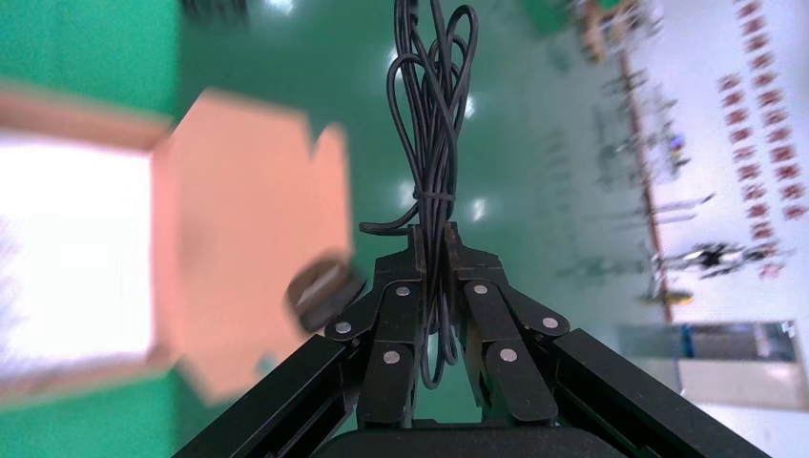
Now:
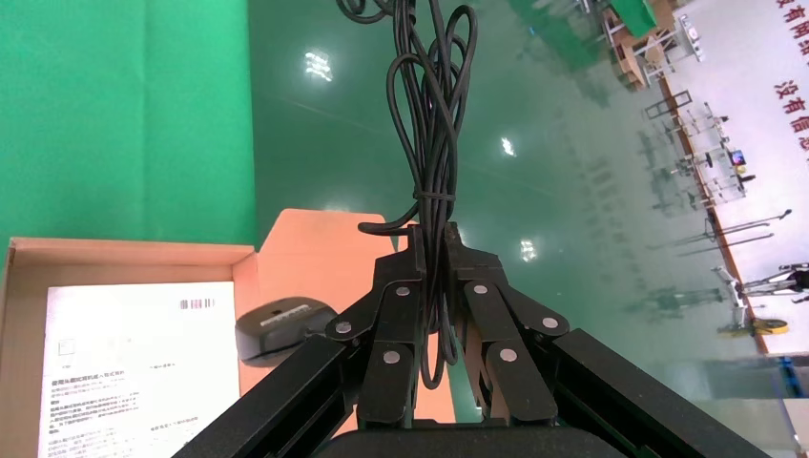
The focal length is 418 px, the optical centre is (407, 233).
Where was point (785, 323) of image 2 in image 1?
[690, 296]
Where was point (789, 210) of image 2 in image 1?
[711, 195]
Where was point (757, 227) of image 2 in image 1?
[683, 209]
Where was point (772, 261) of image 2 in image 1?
[689, 240]
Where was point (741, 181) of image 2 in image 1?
[675, 165]
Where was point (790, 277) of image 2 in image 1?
[701, 255]
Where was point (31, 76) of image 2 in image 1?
out of view
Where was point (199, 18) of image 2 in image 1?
out of view
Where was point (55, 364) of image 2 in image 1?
out of view
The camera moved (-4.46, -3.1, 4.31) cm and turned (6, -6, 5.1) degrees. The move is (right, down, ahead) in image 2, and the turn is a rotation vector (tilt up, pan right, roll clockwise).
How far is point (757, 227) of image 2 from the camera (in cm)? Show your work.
Same point in image 1: (683, 209)
Lens distortion: small
Corrected for the turn = (683, 209) rotated by (-6, 6, -5.1) degrees = (748, 224)
Parallax in x = 748 - 757 = -9 px, too small to triangulate
Depth by eye ≈ 346.1 cm
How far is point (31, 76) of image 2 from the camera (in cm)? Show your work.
Same point in image 1: out of view, so can't triangulate
Depth by eye ≈ 37.6 cm
